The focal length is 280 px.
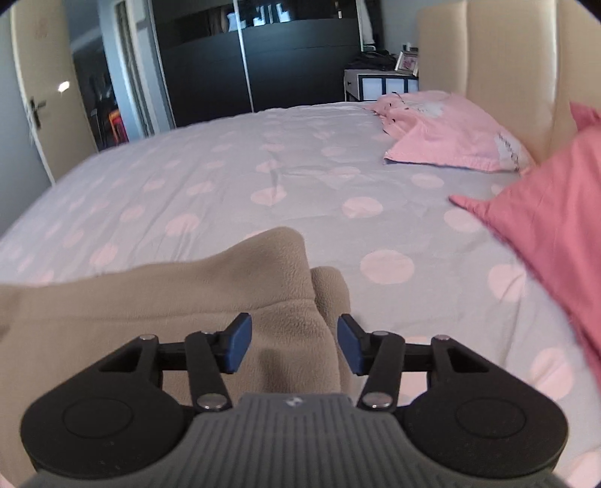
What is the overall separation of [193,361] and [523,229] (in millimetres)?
466

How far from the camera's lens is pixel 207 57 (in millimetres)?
1771

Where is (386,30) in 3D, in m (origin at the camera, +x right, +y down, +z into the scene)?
(0.681, -1.673, 1.558)

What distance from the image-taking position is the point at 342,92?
1.913m

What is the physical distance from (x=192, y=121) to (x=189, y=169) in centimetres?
173.1

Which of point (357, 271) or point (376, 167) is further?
point (376, 167)

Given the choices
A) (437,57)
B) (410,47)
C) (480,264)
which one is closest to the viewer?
(480,264)

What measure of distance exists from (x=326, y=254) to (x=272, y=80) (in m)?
2.024

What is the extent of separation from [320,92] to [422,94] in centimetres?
124.4

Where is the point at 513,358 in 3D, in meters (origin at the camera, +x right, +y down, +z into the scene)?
(0.239, 0.117, 0.225)

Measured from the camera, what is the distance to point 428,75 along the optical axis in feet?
3.441

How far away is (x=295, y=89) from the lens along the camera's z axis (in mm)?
1927

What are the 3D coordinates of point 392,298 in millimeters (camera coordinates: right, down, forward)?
(115, 56, 320)

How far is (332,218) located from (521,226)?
12.62 inches

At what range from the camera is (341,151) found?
70.5cm

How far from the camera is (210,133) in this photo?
1.048 meters

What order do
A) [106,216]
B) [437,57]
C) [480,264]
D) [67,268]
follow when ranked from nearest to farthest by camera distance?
[480,264] → [67,268] → [106,216] → [437,57]

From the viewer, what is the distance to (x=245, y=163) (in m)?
0.711

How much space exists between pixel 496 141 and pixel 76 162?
2.840m

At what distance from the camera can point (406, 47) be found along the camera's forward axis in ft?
4.349

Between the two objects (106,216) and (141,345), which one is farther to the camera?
(106,216)

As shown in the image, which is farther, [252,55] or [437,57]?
[252,55]

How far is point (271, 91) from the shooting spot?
1948mm
